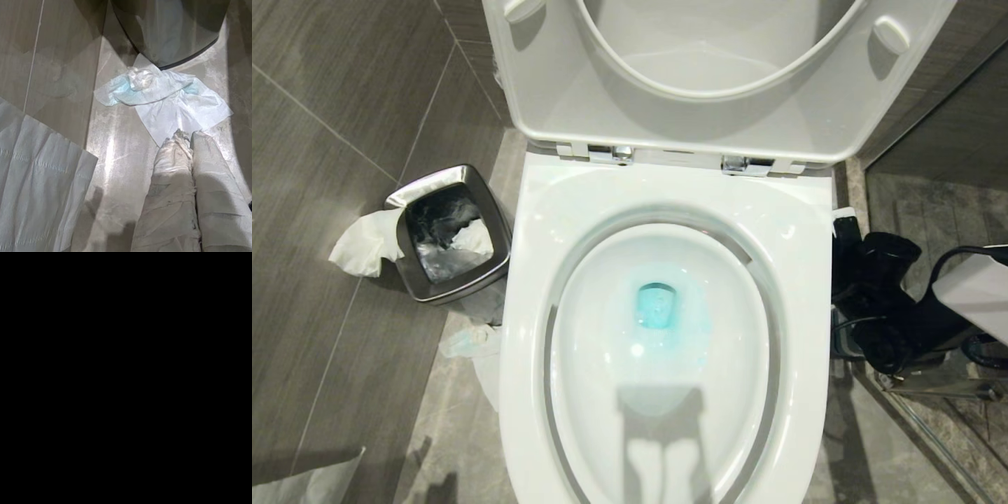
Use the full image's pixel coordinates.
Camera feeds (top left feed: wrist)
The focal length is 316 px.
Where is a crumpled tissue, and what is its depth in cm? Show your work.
Position in the image: (161, 98)
Edges: (124, 73), (205, 130)
Apparent size = sqrt((205 - 124)**2 + (130 - 73)**2) = 99 px
True size ~ 20.8 cm
Depth = focal length * true size / apparent size = 316 * 20.8 / 99 = 66.4 cm
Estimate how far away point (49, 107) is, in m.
0.47
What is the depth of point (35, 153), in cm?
20.7
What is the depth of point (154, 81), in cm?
65.0
